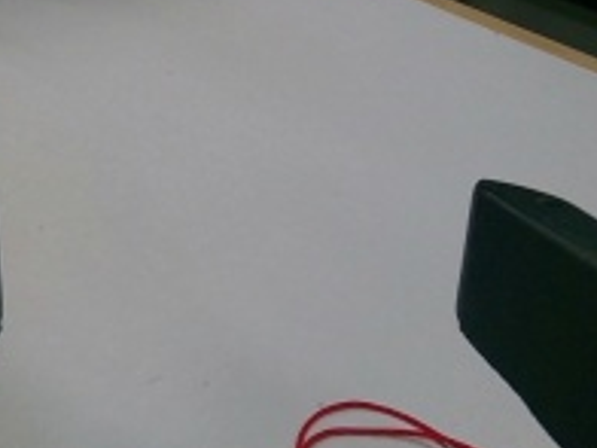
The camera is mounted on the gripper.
Could you work out the distance between point (315, 153) and point (336, 150) in cm? 1.2 cm
camera-to-point (321, 257) minus camera-to-point (19, 257) in cm? 4.2 cm
how about point (35, 376), is it farther than 9 cm from the camera
Write 1 for yes and 0 for no. 1
